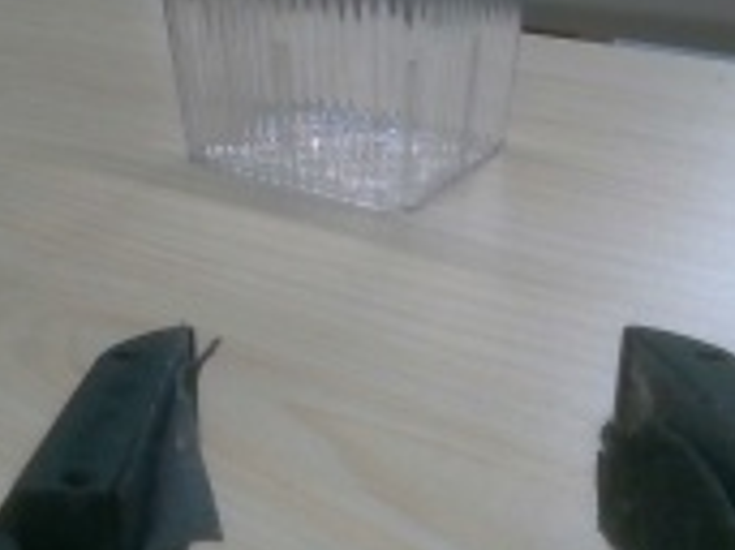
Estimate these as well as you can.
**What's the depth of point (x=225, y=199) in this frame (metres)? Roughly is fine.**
That's 0.33m.

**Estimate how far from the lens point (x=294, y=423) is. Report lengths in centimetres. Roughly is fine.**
About 22cm from the camera.

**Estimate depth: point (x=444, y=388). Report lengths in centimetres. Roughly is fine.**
About 23cm from the camera.

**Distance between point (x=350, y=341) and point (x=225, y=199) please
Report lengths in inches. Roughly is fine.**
About 4in, straight-line.

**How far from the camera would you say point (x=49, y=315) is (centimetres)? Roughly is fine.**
About 26cm from the camera.

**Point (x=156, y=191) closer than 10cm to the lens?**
no

